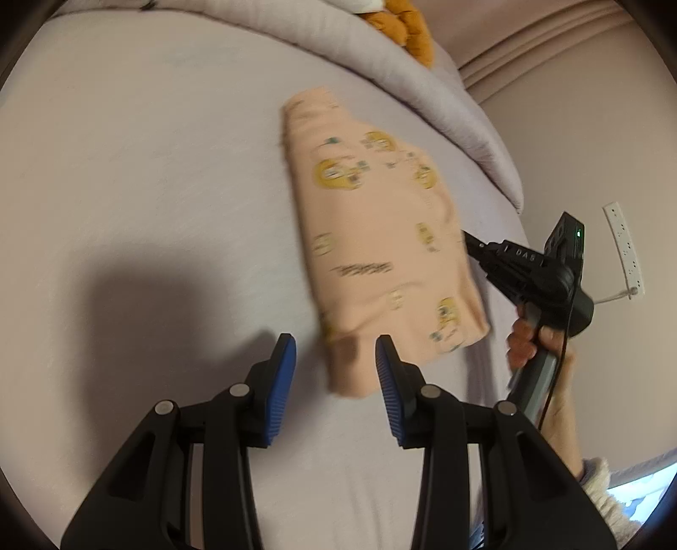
If you stretched a string from point 133,152 straight to point 453,408, how long would it be? Around 21.0 cm, point to point.
Estimate the camera's range to point 383,488. Looks like 14.3 cm.
Find the depth of point 516,273. I'd say 22.5 cm.
Camera distance of point 120,282? It's 9.6 cm away.
How big is the depth gap between point 224,103 and point 453,408? About 10.1 cm further away.
